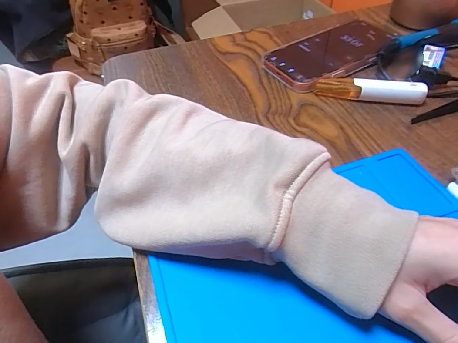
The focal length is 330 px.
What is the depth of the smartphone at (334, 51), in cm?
38.9
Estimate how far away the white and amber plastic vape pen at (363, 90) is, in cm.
33.6
